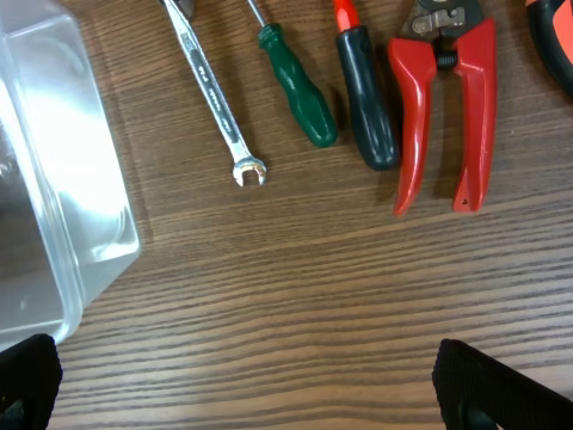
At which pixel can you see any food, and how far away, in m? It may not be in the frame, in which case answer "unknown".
unknown
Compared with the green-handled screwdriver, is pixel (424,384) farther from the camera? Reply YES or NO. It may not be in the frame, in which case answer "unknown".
YES
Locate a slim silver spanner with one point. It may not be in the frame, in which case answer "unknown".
(214,102)
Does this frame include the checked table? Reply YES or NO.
NO
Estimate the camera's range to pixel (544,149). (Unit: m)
Somewhere near 0.23 metres.
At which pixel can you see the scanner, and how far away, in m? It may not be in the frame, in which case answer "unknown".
unknown
